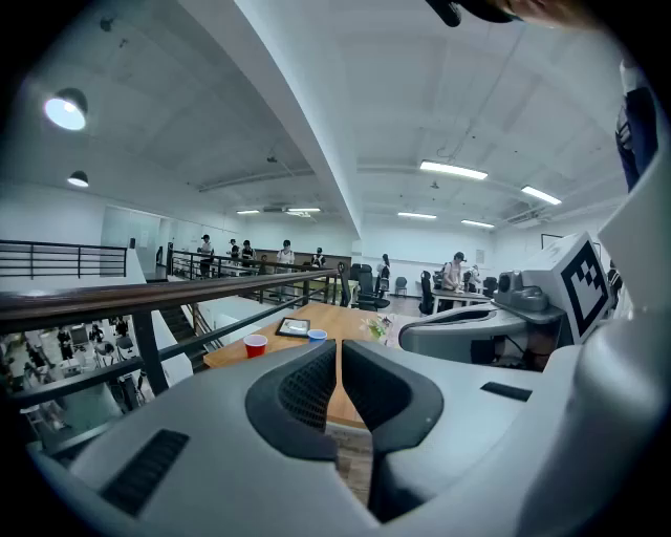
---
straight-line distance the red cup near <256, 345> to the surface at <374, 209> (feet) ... 19.4
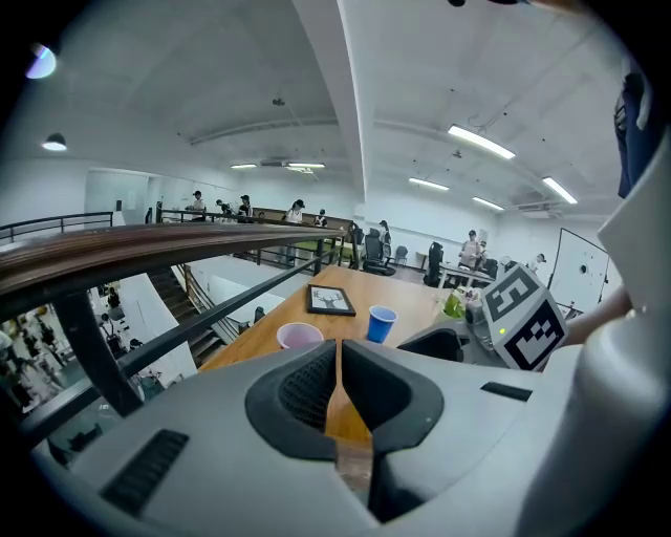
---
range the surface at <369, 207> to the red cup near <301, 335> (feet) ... 19.0
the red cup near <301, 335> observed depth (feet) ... 0.9
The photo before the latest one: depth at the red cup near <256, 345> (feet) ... 1.4
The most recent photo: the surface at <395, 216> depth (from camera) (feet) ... 17.6
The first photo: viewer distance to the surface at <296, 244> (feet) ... 20.3
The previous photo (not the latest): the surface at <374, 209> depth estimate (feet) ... 18.4
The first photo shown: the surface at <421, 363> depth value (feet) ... 0.2
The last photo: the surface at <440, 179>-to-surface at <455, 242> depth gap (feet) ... 2.2
